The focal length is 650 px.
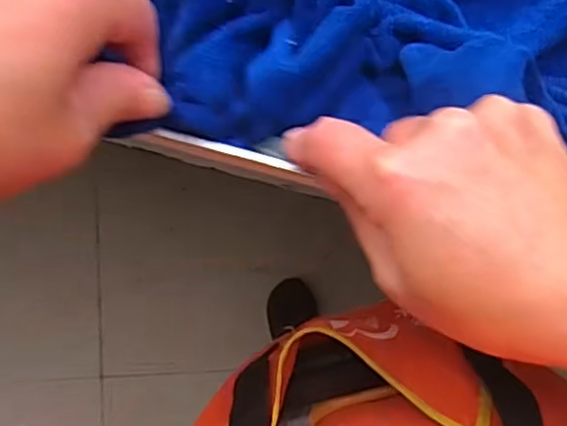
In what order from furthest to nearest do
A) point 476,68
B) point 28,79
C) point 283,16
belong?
point 283,16
point 476,68
point 28,79

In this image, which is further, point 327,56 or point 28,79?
point 327,56

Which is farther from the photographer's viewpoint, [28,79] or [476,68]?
[476,68]

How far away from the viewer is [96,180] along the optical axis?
126.5 centimetres

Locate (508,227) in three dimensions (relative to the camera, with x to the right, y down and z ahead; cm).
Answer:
(6.8, 0.4, 18.5)

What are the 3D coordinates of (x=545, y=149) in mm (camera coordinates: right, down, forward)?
(87, -21, 200)

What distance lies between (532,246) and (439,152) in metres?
0.040

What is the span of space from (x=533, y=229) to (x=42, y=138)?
14.4cm

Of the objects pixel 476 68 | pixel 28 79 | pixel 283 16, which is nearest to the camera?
pixel 28 79

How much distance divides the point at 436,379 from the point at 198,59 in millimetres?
261

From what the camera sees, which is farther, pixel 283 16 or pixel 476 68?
pixel 283 16

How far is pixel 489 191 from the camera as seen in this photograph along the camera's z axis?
0.187 metres

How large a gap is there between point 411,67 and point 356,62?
24mm

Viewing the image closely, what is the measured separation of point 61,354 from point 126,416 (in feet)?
0.546

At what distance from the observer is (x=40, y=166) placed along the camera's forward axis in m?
0.203

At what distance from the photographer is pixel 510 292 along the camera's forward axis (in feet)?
0.608

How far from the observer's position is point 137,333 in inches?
51.87

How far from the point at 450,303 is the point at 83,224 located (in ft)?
3.793

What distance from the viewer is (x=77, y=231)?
1284 millimetres

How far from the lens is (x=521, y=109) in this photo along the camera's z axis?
0.673ft

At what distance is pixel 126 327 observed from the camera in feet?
4.299

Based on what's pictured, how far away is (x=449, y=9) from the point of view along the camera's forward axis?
11.10 inches

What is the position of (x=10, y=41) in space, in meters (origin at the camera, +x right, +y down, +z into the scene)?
(-0.069, -0.046, 0.189)
